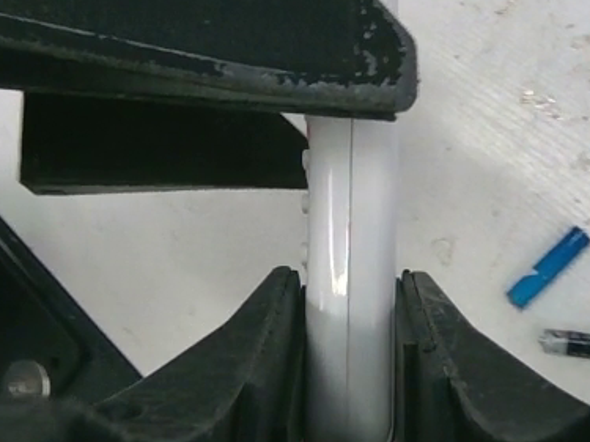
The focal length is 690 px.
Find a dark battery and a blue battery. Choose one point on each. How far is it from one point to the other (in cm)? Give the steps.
Dark battery: pixel (565, 342), depth ≈ 28.0 cm
Blue battery: pixel (575, 243), depth ≈ 28.7 cm
Gap in the image plane ≈ 4.1 cm
Depth gap = 28.7 - 28.0 = 0.7 cm
Total distance = sqrt(gap in the image plane^2 + depth gap^2) = sqrt(4.1^2 + 0.7^2) = 4.2 cm
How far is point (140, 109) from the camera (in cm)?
18.1
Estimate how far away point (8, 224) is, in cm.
38.7
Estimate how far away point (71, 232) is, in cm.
37.3
